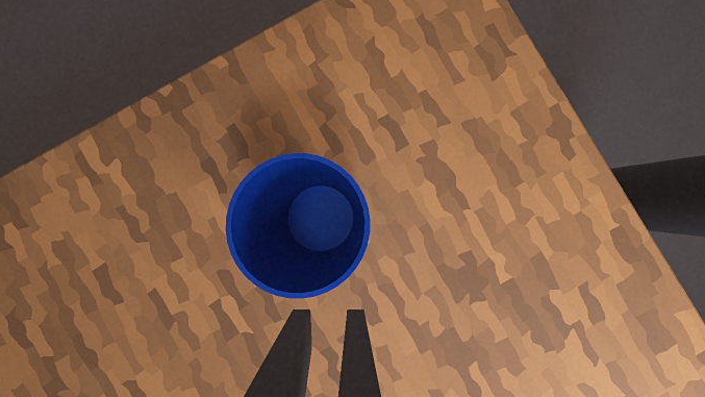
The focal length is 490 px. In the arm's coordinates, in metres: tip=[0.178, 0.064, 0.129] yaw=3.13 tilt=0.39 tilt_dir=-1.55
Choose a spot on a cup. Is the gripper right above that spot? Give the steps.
Cup: pixel (298, 225)
Spot straight below the gripper: (356, 256)
Gap right in the image ≈ -0.050 m
Gap up in the image ≈ 0.011 m
Image right, in the arm's axes = (cos(yaw), sin(yaw)) = (cos(3.13), sin(3.13)) = (-1.000, 0.012)
Image up, in the arm's axes = (-sin(yaw), cos(yaw)) = (-0.012, -1.000)
Move = gap right × image right + gap up × image up = -0.050 × (-1.000, 0.012) + 0.011 × (-0.012, -1.000) = (0.050, -0.012) m
Target = tip + move = (0.178, 0.064) + (0.050, -0.012) = (0.228, 0.052) m
Distance to move = √(0.050² + (-0.012)²) = 0.051 m
Lined up (within 0.02 m)? 0.051 ≥ 0.02, so no
